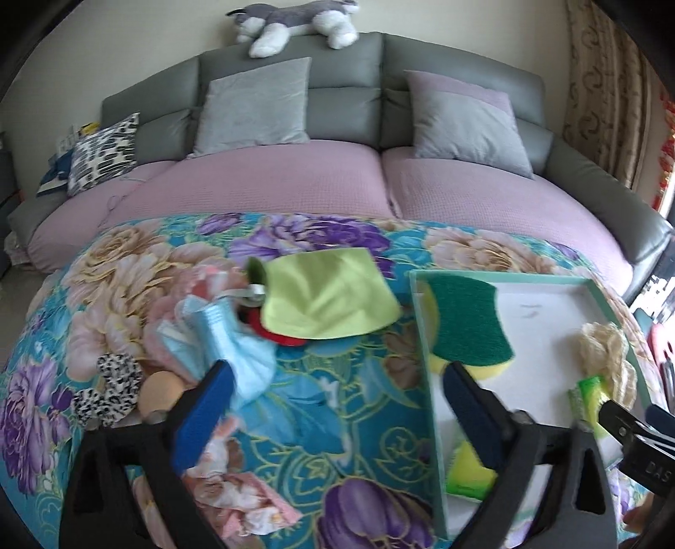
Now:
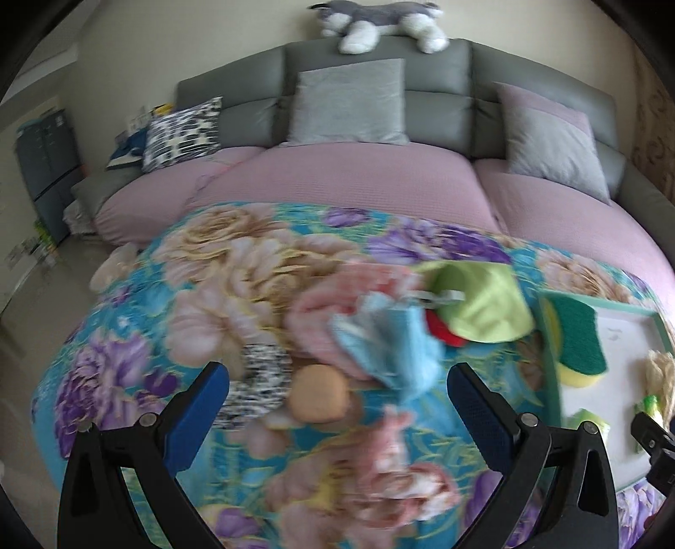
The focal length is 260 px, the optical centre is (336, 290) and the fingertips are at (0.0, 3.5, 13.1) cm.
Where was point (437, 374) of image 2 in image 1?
[268, 377]
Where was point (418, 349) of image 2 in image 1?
[229, 351]
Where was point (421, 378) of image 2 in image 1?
[240, 381]
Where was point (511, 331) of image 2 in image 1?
[367, 322]
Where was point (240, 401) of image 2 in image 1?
[96, 406]
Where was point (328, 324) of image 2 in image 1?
[158, 331]
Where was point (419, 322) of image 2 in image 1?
[222, 321]
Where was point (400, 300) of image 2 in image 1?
[214, 301]
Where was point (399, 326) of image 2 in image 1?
[202, 327]
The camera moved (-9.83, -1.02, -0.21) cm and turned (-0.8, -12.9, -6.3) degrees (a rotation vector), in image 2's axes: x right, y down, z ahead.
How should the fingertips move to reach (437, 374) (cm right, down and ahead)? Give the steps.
Match in image 1: (268, 377)
Lens distortion: too large to triangulate
Estimated depth ~ 20.0 cm
Right of the camera ~ 8.5 cm
Down from the camera ~ 7.1 cm
Offset = (right, down, depth) - fingertips = (8.5, 7.1, 20.0) - (0.0, 3.5, 13.1) = (8.5, 3.6, 6.9) cm
Is that point where the fingertips would close? no
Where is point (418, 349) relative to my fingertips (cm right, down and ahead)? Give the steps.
Match in image 1: (229, 351)
Lens distortion: too large to triangulate
Estimated depth ~ 17.6 cm
Right of the camera ~ 5.9 cm
Down from the camera ~ 4.2 cm
Offset = (right, down, depth) - fingertips = (5.9, 4.2, 17.6) - (0.0, 3.5, 13.1) = (5.9, 0.7, 4.5) cm
Is that point where the fingertips would close? no
